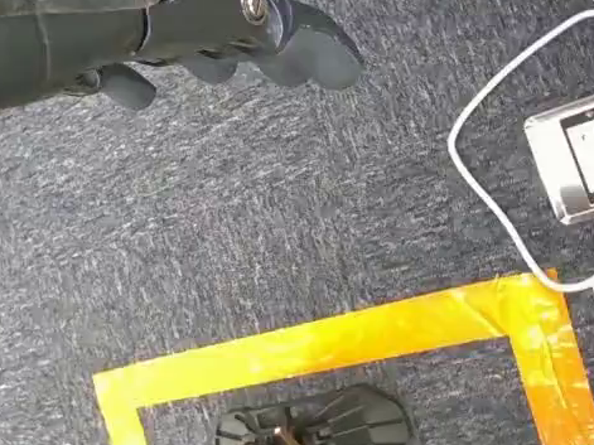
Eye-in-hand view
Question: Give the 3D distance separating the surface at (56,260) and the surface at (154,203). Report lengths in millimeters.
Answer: 172 mm

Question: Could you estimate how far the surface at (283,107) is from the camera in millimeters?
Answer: 633 mm

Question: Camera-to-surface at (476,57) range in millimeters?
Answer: 581 mm

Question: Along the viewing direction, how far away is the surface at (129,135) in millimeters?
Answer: 684 mm

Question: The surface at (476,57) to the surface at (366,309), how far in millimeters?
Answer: 286 mm

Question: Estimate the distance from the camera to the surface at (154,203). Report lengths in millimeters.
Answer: 673 mm

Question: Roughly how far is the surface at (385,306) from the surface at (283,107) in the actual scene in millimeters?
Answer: 253 mm

